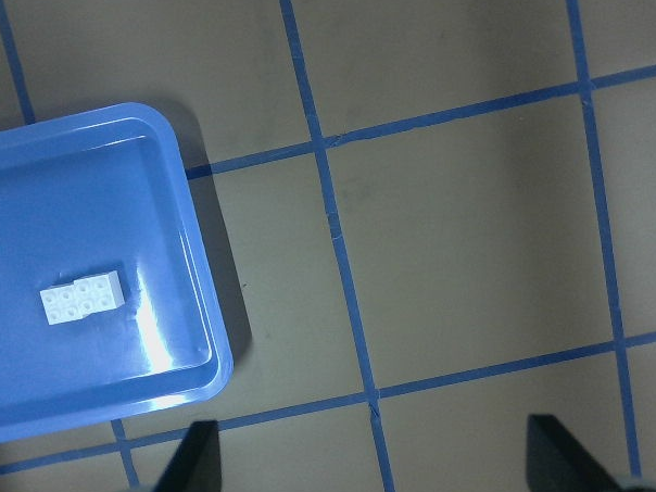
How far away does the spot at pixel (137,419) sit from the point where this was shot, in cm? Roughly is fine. I'd say 49 centimeters.
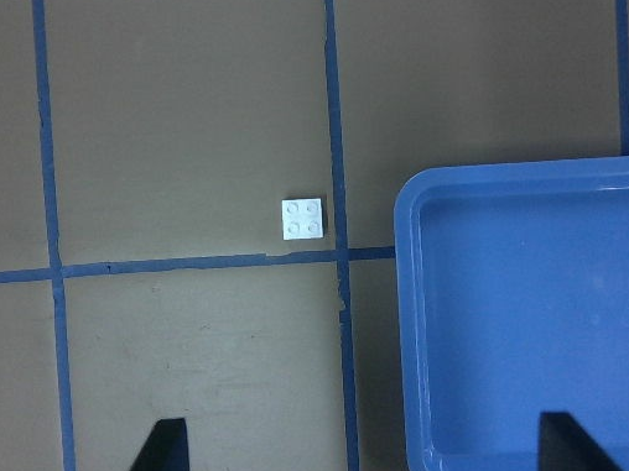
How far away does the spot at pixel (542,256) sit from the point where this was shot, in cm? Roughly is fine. I'd say 48 centimeters.
